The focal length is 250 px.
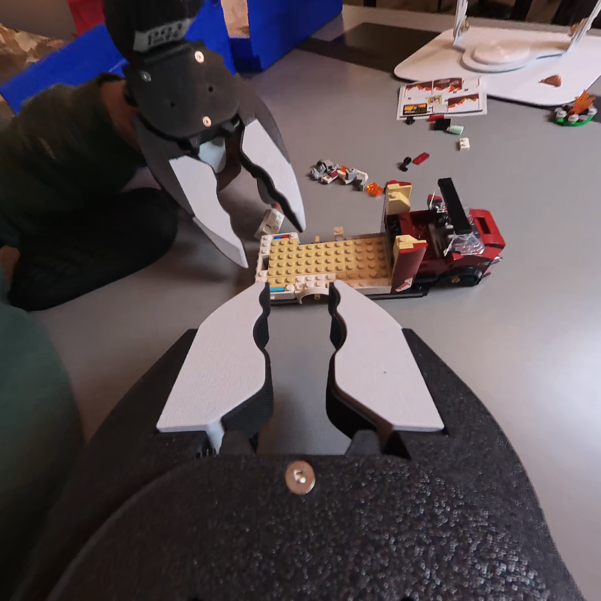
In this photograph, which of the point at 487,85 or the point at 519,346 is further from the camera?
the point at 487,85

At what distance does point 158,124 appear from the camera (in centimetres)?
17.2

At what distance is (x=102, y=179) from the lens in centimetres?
26.3

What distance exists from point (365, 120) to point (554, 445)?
37.0 centimetres

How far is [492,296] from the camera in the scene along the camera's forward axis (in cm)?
18.7

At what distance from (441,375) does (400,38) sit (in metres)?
0.60

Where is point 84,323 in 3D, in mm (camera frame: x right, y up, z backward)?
(-211, -23, -247)

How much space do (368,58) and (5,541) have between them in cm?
65.1

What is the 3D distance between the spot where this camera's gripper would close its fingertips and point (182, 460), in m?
0.10

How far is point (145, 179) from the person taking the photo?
35.2 centimetres

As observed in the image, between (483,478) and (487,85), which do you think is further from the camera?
(487,85)

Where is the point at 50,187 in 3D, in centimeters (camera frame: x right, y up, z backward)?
(-24.9, 11.2, -25.1)

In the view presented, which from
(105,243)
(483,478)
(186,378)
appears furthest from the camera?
(105,243)

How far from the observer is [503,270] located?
0.639 feet

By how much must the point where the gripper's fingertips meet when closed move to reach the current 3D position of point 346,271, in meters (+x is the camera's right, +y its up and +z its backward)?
(0.036, 0.014, -0.053)

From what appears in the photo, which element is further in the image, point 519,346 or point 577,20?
point 577,20

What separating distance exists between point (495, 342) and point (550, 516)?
92 mm

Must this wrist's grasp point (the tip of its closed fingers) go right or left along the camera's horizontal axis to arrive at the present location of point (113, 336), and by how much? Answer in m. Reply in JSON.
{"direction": "left", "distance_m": 0.172}

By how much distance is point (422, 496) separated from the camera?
4.7cm

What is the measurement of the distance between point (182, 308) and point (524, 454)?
26.5cm

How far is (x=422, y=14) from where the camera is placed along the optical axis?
45.7 centimetres

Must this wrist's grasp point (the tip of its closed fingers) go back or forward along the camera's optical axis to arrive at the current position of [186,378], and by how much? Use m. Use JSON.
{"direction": "back", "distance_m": 0.070}

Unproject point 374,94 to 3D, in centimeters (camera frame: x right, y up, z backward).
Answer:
(10.5, 29.0, -35.5)

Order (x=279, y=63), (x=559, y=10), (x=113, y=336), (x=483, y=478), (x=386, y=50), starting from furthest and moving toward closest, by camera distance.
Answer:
1. (x=559, y=10)
2. (x=279, y=63)
3. (x=386, y=50)
4. (x=113, y=336)
5. (x=483, y=478)

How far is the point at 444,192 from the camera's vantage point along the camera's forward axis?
163 millimetres

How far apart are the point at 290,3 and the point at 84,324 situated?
600 mm

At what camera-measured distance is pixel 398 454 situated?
61 mm
